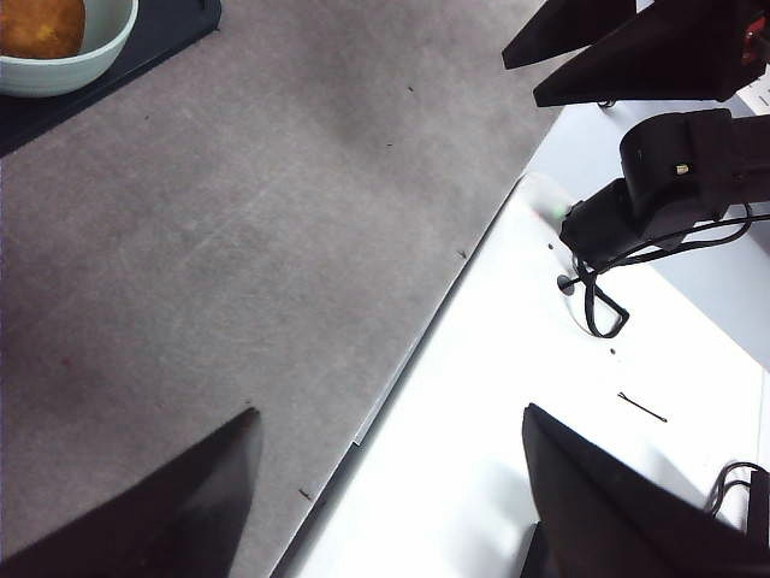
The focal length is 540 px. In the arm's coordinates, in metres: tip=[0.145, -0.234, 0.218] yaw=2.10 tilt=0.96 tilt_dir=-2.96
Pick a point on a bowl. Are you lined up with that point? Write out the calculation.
Bowl: at (72, 59)
Where the gripper would land if lowered straight down: (228, 525)
Offset right in the image: about -0.122 m
Offset up in the image: about 0.211 m
Image right, in the arm's axes = (cos(yaw), sin(yaw)) = (cos(2.10), sin(2.10)) = (-0.505, 0.863)
Image up, in the arm's axes = (-sin(yaw), cos(yaw)) = (-0.863, -0.505)
Move = offset right * image right + offset up * image up = -0.122 * (-0.505, 0.863) + 0.211 * (-0.863, -0.505) = (-0.120, -0.212) m
New position = tip + move = (0.145, -0.234) + (-0.120, -0.212) = (0.025, -0.446) m
Length of the move = sqrt((-0.120)^2 + (-0.212)^2) = 0.244 m
Lined up (within 0.02 m)? 0.244 >= 0.02, so no
